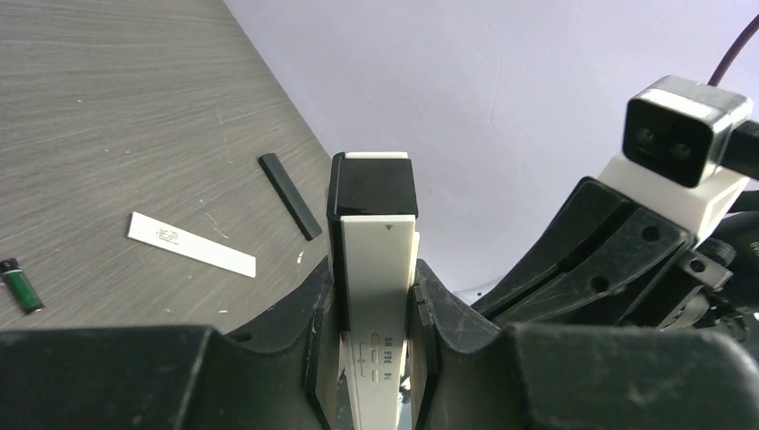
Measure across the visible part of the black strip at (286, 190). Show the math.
Real size ≈ 15.0 cm
Edge pixels: (265, 155), (315, 236)
Size in the image = √((315 - 265)² + (236 - 155)²) = 95 px
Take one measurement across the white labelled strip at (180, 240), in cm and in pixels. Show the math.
Real size ≈ 15.0 cm
Edge pixels: (130, 224), (255, 266)
Size in the image = √((255 - 130)² + (266 - 224)²) = 132 px
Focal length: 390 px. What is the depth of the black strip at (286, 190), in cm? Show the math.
Depth = focal length × real size / size in the image = 390 × 15.0 / 95 = 61.6 cm
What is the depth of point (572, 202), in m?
0.20
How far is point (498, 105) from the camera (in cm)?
73.3
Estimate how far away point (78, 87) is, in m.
0.40
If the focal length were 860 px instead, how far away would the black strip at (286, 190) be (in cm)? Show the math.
Depth = focal length × real size / size in the image = 860 × 15.0 / 95 = 135.8 cm
